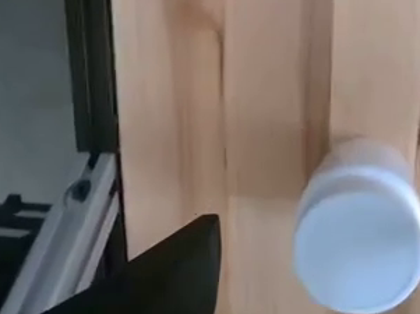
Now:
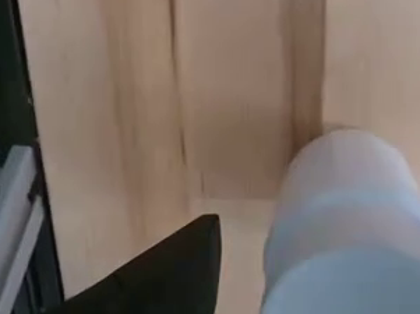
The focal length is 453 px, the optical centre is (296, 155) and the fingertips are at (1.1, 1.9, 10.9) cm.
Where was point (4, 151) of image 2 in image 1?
[94, 157]
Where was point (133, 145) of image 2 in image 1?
[188, 154]
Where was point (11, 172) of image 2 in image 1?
[100, 172]
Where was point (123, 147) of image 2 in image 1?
[180, 155]
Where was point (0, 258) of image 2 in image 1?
[87, 241]
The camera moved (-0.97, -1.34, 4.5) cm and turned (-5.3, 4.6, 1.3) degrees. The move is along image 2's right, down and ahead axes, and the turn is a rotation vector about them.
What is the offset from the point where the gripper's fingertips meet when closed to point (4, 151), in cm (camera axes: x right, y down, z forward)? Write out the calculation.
In image 1: (94, 157)
Lens distortion: small
With the camera's turn undone = (94, 157) rotated by (5.3, -4.6, -1.3) degrees = (47, 119)
Shift in x = 47 − 4 = 43 px
Pixels from centre = 47 − 296 = -249 px
Depth = (focal length × move right − pixels from centre × move ahead) / shift = (453 × (-0.97) − (-249) × 4.5) / 43 = (-439.41 − (-1120.5)) / 43 = 681.09 / 43 = 15.8 cm
Right of the camera = (x − centre x) × depth / focal length = (4 − 296) × 15.8 / 453 = -10.2 cm
Down from the camera = (y − centre y) × depth / focal length = (151 − 155) × 15.8 / 453 = -0.1 cm
Offset = (right, down, depth) − fingertips = (-10.2, -0.1, 15.8) − (1.1, 1.9, 10.9) = (-11.3, -2.0, 4.9) cm
If I closed now, would that point be between the fingertips? no
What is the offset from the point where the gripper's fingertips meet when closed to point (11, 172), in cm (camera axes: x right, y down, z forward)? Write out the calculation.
In image 1: (100, 172)
Lens distortion: small
With the camera's turn undone = (100, 172) rotated by (5.3, -4.6, -1.3) degrees = (55, 135)
Shift in x = 55 − 11 = 44 px
Pixels from centre = 55 − 296 = -241 px
Depth = (focal length × move right − pixels from centre × move ahead) / shift = (453 × (-0.97) − (-241) × 4.5) / 44 = (-439.41 − (-1084.5)) / 44 = 645.09 / 44 = 14.7 cm
Right of the camera = (x − centre x) × depth / focal length = (11 − 296) × 14.7 / 453 = -9.2 cm
Down from the camera = (y − centre y) × depth / focal length = (172 − 155) × 14.7 / 453 = 0.6 cm
Offset = (right, down, depth) − fingertips = (-9.2, 0.6, 14.7) − (1.1, 1.9, 10.9) = (-10.3, -1.3, 3.8) cm
If I closed now, would that point be between the fingertips? no
